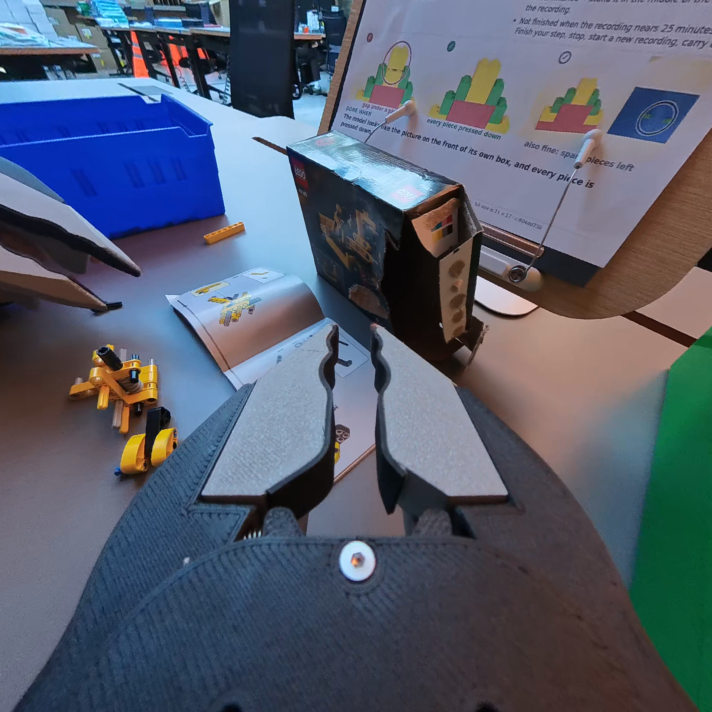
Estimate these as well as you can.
[INFO] the blue storage bin near (115, 165) depth: 31.6 centimetres
[INFO] the orange cone near (138, 56) depth estimate: 437.2 centimetres
[INFO] lens-to-pixel (596, 38) distance: 18.2 centimetres
